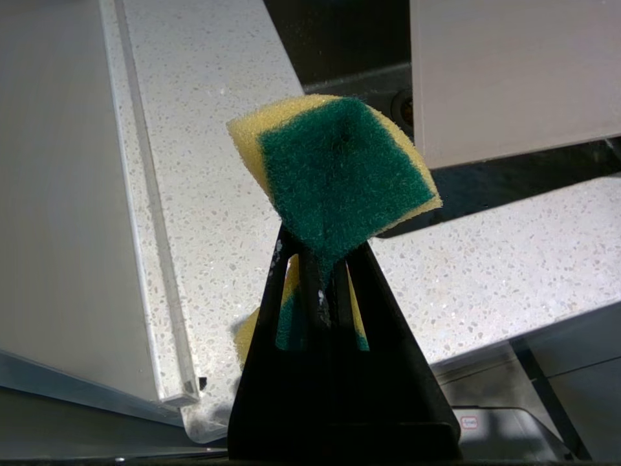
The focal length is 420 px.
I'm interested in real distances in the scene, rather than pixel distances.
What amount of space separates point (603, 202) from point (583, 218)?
0.070 feet

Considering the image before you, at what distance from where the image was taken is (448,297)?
0.278 m

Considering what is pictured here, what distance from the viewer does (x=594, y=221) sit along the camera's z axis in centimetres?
30.9

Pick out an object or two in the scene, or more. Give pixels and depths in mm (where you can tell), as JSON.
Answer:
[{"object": "speckled countertop", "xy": [546, 253], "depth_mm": 296}, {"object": "green-and-yellow sponge", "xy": [336, 175]}]

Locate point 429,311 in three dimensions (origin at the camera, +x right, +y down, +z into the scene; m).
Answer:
(0.075, 0.050, 0.273)

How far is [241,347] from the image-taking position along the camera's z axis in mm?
266

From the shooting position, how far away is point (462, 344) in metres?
0.264

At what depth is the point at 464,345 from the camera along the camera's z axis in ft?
0.865

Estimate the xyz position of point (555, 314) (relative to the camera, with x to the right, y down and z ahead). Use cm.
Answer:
(15.6, 5.2, 27.7)

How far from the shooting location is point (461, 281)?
284 millimetres

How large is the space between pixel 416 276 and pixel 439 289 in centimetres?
1.6

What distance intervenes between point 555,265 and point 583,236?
33mm

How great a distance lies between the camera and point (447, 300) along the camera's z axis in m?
0.277

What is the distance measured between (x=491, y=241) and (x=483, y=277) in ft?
0.096

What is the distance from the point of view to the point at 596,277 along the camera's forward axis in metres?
0.289
